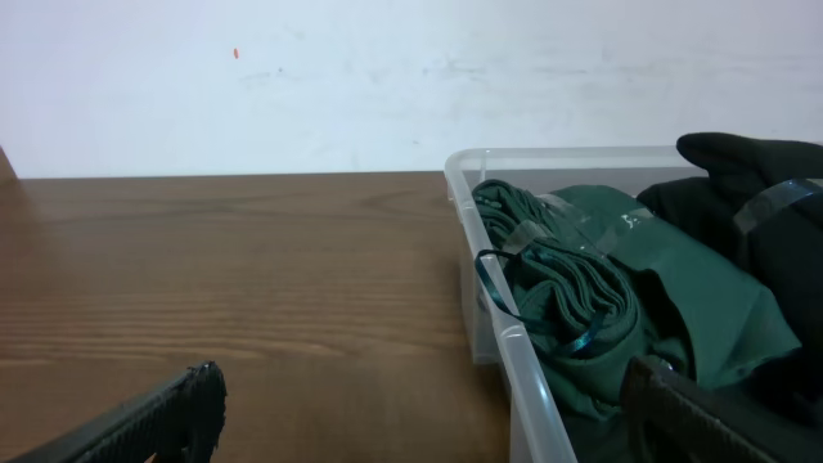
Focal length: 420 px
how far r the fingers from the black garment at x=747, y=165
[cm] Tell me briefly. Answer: 21.5 centimetres.
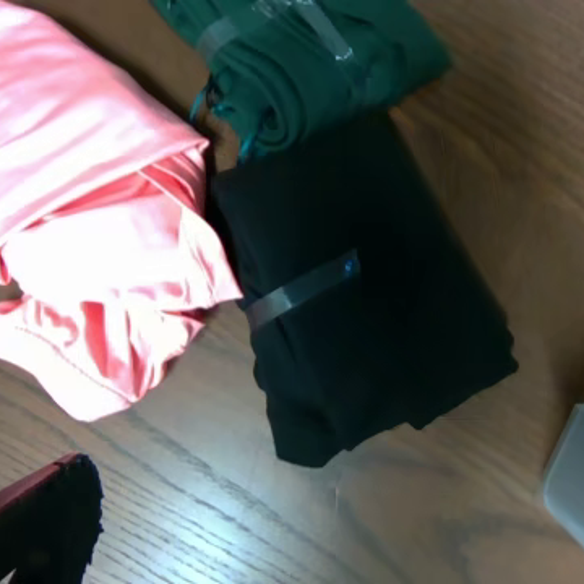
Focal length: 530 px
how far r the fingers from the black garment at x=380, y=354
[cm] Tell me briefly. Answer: 18.3 centimetres.
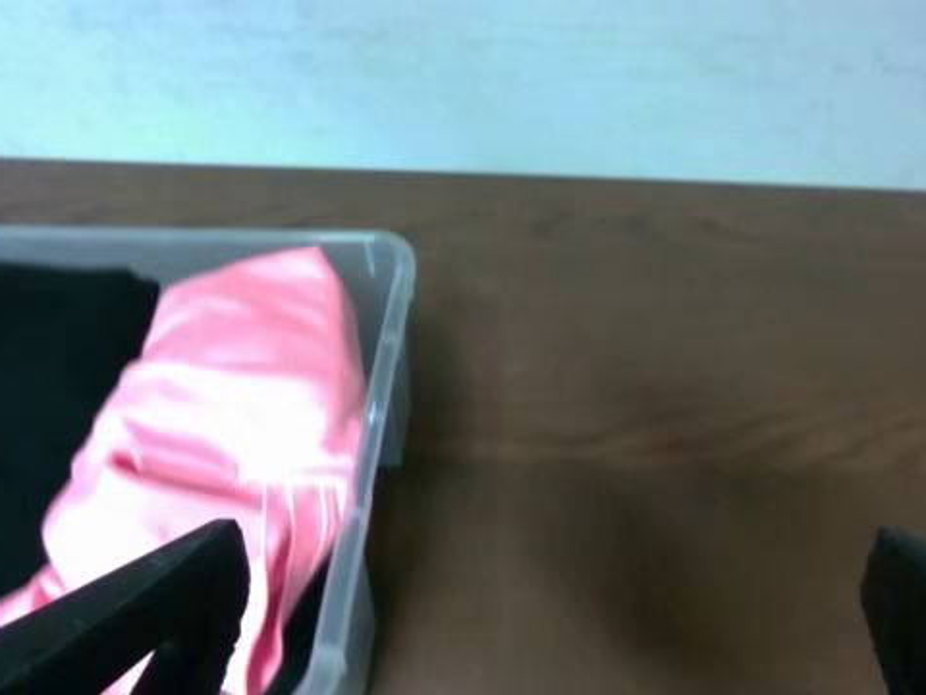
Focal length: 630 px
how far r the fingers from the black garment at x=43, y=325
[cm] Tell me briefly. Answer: 32.8 centimetres.
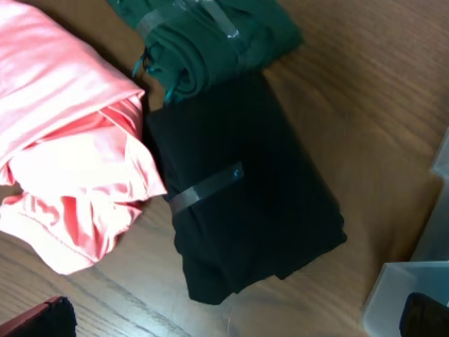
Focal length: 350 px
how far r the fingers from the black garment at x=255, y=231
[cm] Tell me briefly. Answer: 18.1 centimetres.
